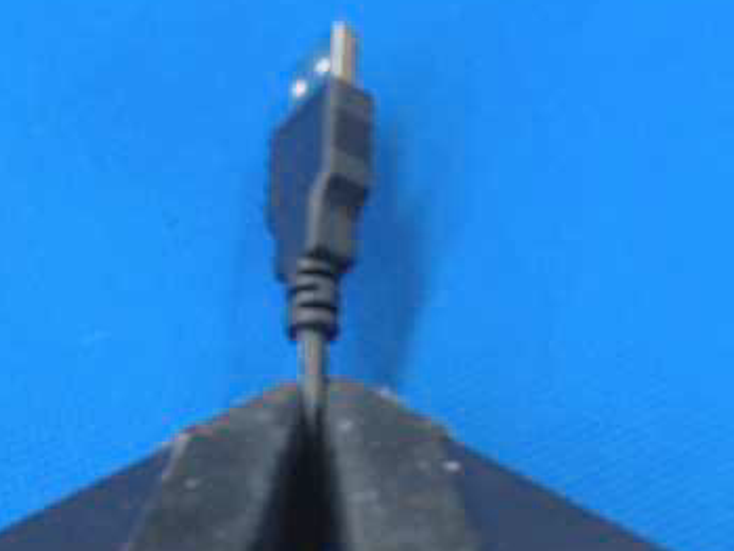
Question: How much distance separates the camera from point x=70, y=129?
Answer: Depth: 19.4 cm.

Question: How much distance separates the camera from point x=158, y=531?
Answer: Depth: 10.5 cm.

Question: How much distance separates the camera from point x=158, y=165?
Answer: Depth: 19.2 cm.

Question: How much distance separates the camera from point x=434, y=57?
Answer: Depth: 20.6 cm.

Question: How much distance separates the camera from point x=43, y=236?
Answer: Depth: 18.4 cm.

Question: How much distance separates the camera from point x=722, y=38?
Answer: Depth: 21.3 cm.

